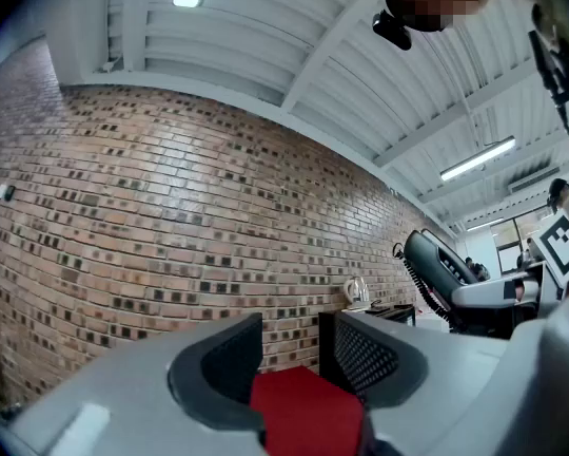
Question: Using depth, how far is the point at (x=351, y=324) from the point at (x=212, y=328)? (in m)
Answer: approx 0.068 m

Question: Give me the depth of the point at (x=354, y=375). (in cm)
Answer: Close to 5.8 cm.

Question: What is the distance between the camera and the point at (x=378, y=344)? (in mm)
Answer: About 48 mm from the camera.

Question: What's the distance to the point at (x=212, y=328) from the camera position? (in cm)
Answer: 6.2 cm or so.

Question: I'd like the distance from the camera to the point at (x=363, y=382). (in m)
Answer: Somewhere near 0.051 m.

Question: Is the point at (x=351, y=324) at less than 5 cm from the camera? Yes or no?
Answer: No.

